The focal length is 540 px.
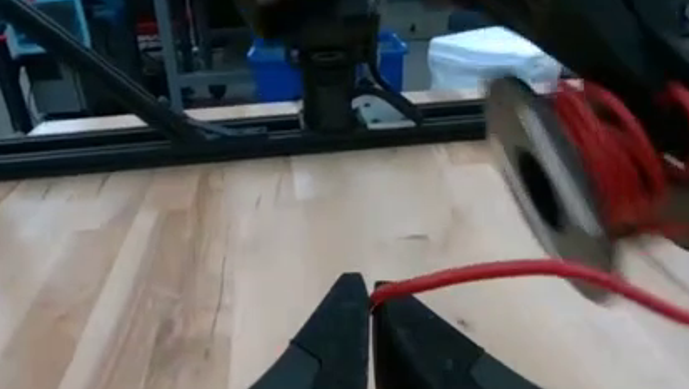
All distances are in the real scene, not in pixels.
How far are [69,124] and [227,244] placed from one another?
1.274ft

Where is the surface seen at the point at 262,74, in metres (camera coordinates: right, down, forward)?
(-0.284, -0.413, 1.864)

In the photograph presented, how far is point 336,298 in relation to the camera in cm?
9.4

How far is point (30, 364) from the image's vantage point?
0.920 ft

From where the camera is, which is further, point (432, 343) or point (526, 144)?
point (526, 144)

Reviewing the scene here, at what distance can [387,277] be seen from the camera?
34.3 centimetres

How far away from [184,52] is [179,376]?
7.843 feet

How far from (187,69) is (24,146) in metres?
1.964

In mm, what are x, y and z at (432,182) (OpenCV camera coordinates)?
(74, -10, 463)

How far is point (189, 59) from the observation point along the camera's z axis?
264.7 centimetres

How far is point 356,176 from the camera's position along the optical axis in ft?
1.585

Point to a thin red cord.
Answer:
[564,267]

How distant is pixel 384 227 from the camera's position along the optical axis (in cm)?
40.0

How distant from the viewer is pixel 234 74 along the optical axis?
96.16 inches

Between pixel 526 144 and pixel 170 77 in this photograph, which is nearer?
pixel 526 144

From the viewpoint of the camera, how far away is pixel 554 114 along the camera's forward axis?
0.133 meters

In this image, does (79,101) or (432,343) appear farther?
(79,101)

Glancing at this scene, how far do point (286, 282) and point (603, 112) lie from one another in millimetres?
244
